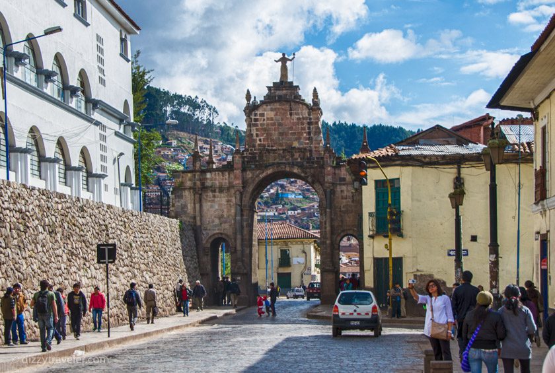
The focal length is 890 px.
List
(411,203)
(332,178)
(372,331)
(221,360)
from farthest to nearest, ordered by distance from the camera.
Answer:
(332,178) → (411,203) → (372,331) → (221,360)

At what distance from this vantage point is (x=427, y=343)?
2239cm

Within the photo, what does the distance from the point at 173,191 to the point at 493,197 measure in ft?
115

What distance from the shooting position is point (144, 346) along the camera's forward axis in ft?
73.2

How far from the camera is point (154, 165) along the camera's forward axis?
58.9 meters

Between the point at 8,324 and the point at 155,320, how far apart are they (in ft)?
47.6

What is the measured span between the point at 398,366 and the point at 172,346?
6986 millimetres

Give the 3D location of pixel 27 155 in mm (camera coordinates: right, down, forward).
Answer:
(-8071, -1002, 28703)

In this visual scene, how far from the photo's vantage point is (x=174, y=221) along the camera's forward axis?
4553 centimetres

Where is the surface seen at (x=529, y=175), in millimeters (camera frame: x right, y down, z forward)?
(10310, -459, 36375)

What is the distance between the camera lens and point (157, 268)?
38.8m

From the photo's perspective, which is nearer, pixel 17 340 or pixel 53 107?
pixel 17 340

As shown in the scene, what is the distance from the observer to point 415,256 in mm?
38219

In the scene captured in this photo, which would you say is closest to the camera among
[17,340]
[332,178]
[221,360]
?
[221,360]

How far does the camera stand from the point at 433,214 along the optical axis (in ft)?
125

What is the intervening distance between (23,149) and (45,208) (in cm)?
387

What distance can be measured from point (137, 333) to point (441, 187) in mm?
16990

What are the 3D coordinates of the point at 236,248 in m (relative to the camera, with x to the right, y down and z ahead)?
(-2.40, 3.61, 51.72)

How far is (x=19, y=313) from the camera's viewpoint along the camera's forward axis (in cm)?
2098

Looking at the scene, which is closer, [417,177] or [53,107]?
[53,107]

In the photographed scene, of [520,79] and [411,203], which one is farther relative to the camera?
[411,203]

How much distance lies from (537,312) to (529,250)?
19.0 m

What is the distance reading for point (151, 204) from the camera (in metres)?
60.2
